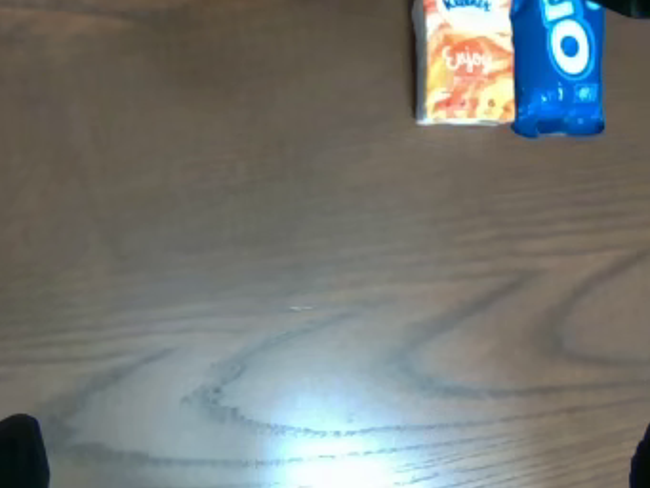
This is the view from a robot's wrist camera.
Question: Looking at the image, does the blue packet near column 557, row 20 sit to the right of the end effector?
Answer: Yes

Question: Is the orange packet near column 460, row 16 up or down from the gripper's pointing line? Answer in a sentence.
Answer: For pointing at the orange packet near column 460, row 16, the required vertical shift in the gripper's own frame is up.

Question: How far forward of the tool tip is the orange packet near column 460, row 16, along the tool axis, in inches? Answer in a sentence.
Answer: The forward distance from the fingertips along the gripper's axis to the orange packet near column 460, row 16 is 11.2 in.

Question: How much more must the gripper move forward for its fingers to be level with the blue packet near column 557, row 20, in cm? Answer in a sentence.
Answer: The forward distance from the fingertips along the gripper's axis to the blue packet near column 557, row 20 is 28.8 cm.

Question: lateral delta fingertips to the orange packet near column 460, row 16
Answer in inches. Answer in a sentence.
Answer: The side-to-side move that centers the gripper on the orange packet near column 460, row 16 is 2.7 in to the right.

